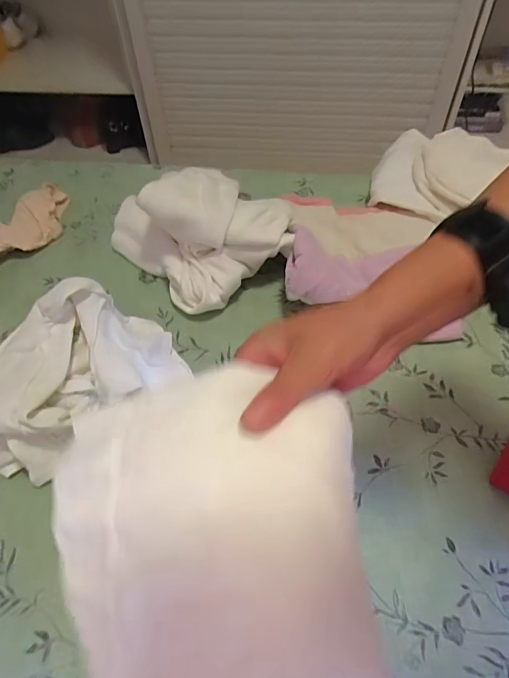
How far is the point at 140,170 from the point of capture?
93.0 centimetres

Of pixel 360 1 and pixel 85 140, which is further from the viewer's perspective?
pixel 85 140

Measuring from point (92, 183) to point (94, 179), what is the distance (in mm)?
15

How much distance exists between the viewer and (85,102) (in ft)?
4.96

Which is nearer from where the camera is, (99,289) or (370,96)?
(99,289)

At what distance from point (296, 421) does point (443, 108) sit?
5.089ft

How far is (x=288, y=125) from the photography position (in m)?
1.47

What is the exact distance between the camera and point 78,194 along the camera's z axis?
3.036 feet

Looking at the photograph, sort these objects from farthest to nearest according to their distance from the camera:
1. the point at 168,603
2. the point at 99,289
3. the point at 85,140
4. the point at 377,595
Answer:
the point at 85,140 > the point at 99,289 > the point at 377,595 > the point at 168,603

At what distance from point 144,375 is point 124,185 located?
0.48m

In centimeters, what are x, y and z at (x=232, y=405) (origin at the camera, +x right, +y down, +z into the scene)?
(-1.2, 3.8, 25.4)

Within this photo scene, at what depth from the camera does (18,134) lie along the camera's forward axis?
5.579ft

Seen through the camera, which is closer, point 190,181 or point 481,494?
point 481,494

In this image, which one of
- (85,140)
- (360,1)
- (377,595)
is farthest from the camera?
(85,140)

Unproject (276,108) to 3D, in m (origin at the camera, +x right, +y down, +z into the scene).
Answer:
(0.072, -0.756, 1.462)

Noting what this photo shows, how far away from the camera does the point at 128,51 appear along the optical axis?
127.2cm

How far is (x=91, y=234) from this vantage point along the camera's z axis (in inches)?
33.69

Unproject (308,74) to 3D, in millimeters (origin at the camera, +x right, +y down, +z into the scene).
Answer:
(162, -793, 1339)

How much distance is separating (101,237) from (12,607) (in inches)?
23.96

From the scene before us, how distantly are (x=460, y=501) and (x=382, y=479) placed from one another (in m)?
0.09

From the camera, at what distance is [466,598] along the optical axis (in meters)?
0.48

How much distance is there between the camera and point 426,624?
477mm

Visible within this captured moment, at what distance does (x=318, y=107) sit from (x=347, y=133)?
128 millimetres
